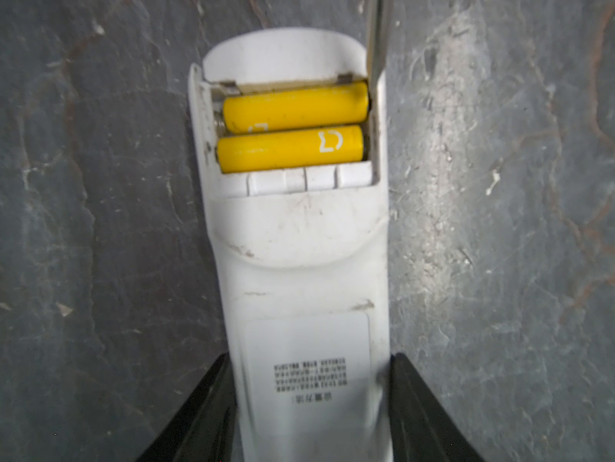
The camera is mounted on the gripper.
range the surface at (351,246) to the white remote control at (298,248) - 0.016 m
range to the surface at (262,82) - 0.071 m
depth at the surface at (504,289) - 0.098 m
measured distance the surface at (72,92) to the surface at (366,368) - 0.134 m
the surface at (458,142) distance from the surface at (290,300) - 0.077 m
